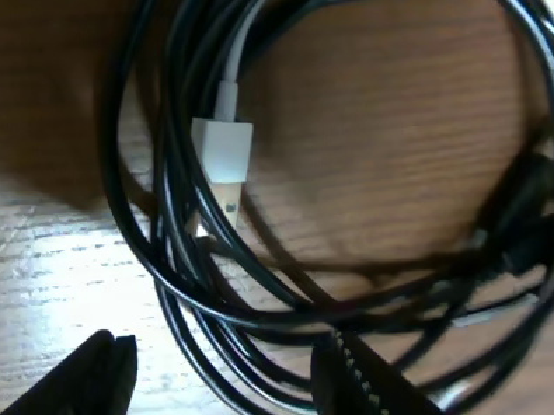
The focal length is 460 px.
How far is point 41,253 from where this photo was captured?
111 mm

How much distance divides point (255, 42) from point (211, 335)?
0.248 ft

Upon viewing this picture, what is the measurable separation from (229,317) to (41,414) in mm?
60

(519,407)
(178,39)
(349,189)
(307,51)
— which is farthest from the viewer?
(519,407)

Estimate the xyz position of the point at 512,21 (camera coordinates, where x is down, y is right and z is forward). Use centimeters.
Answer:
(-5.0, 6.2, 12.7)

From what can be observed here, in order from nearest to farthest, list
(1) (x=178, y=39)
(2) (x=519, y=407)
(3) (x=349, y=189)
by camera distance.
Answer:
1. (1) (x=178, y=39)
2. (3) (x=349, y=189)
3. (2) (x=519, y=407)

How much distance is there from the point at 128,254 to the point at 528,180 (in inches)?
4.68

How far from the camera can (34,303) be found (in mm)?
115

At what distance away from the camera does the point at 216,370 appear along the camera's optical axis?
0.422 feet

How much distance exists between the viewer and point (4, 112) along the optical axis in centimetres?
9.5

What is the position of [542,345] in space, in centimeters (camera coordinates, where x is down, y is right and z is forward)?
(5.4, 10.3, 19.2)

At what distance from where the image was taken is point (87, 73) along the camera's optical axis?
97 mm

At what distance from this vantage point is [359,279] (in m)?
0.148

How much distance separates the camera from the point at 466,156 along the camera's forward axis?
5.56 inches

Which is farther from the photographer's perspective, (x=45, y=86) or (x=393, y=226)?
(x=393, y=226)

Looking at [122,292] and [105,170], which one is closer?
[105,170]

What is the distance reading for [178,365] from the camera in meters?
0.139

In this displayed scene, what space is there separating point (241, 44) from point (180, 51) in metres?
0.013

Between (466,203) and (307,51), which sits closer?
(307,51)

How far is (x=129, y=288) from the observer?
123 millimetres

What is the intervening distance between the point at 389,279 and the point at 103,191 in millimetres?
93

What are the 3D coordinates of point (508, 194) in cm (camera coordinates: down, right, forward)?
(-0.4, 7.1, 14.9)

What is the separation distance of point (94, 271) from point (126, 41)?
6.0cm
